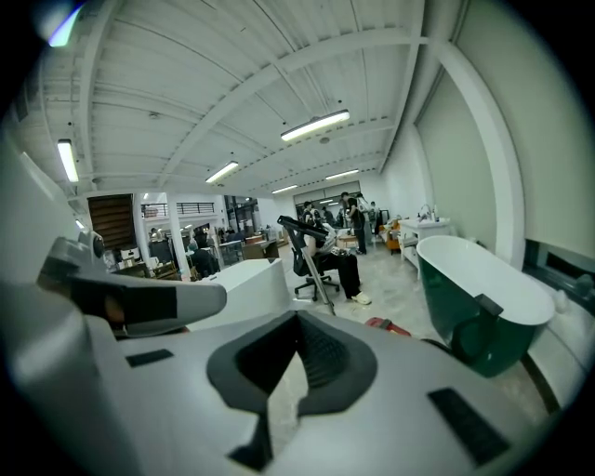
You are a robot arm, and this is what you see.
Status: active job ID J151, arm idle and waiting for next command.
Question: I need the actual distance from pixel (338,143) to pixel (235,247), not the on-screen one.
Answer: Approximately 4.67 metres.

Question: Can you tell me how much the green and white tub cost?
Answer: I can't tell what the tub cost from this picture.

Question: What is the distance between pixel (268,191) and the spot at (316,276), measured point to point?
Answer: Around 4.93 metres, point to point.

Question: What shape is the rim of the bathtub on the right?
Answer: Its rim is a long oval.

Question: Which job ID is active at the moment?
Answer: The active job ID is J151.

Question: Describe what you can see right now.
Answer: I see a large bright room with a white beamed ceiling and strip lights, a dark green and white bathtub on the right, someone seated in the middle, more people further back, and grey gripper parts close to the camera.

